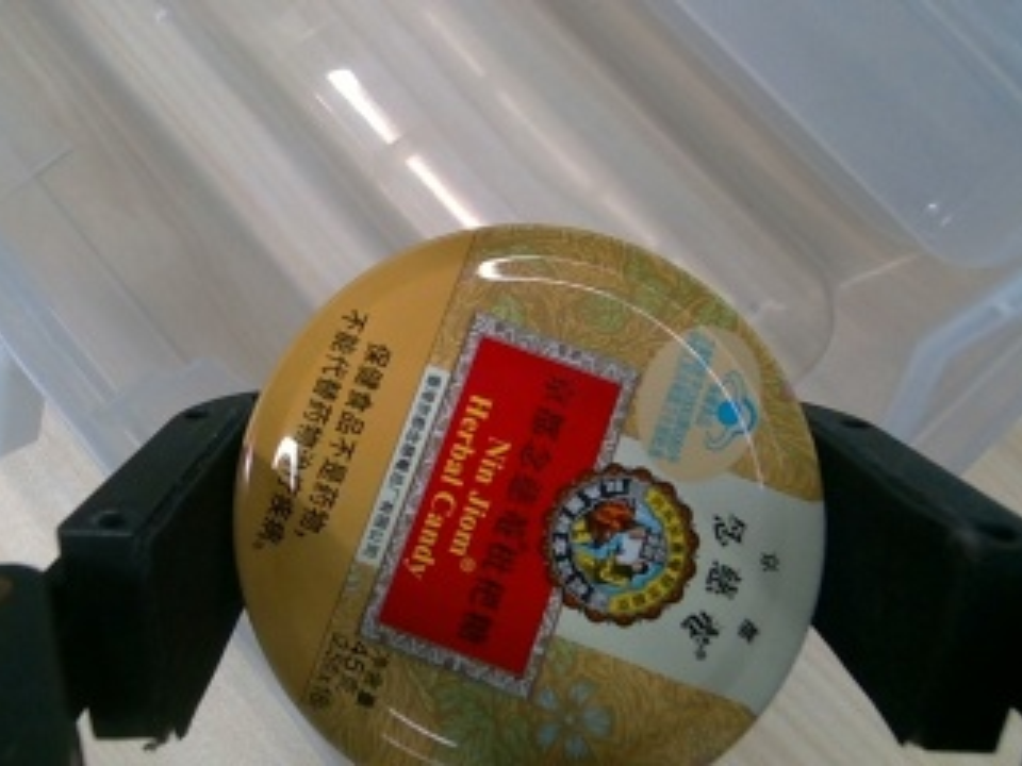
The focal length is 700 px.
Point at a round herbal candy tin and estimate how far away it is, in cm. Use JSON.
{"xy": [531, 518], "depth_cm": 7.1}
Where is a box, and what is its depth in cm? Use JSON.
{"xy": [116, 173], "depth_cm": 23.0}
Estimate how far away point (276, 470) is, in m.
0.072
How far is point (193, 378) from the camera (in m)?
0.217
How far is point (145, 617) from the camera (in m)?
0.062
